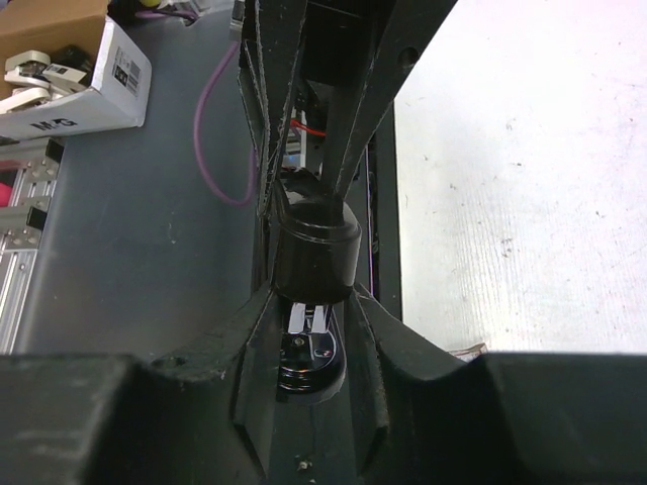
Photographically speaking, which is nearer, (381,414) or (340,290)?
(381,414)

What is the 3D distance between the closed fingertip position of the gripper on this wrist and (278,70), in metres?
0.085

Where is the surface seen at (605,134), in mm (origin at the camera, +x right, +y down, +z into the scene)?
(326, -122, 452)

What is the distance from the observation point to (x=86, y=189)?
61.7 centimetres

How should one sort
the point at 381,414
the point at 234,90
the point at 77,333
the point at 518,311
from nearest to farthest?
the point at 381,414 < the point at 518,311 < the point at 77,333 < the point at 234,90

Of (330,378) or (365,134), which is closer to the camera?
(330,378)

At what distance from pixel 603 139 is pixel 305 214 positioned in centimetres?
47.3

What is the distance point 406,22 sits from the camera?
0.143 metres

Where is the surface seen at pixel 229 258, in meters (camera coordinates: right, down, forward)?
(-0.119, 0.022, 0.518)

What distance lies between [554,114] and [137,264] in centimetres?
57.1

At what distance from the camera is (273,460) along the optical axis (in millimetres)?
421

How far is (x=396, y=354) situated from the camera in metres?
0.080

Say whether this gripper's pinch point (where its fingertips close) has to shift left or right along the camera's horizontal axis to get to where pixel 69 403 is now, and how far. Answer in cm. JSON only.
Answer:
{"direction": "left", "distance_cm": 1.7}

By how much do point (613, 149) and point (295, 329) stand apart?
47.4 centimetres

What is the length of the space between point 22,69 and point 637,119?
2.845 ft

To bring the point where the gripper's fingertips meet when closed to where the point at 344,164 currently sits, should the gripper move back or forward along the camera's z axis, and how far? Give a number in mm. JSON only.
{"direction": "forward", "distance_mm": 24}

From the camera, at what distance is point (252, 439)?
83 mm

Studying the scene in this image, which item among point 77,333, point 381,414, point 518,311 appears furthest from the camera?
point 77,333

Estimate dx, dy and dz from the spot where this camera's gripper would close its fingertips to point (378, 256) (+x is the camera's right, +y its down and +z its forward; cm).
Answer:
(7.1, -0.1, 32.7)

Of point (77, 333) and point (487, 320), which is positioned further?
point (77, 333)

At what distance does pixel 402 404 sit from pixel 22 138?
0.792 meters

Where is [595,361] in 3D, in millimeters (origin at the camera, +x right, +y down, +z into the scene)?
(24, 10, 34)

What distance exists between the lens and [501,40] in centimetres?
52.6

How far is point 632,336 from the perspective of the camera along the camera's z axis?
382 mm

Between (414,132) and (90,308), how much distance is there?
499mm

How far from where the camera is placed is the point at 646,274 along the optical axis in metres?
0.397

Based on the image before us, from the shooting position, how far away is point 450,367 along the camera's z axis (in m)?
0.072
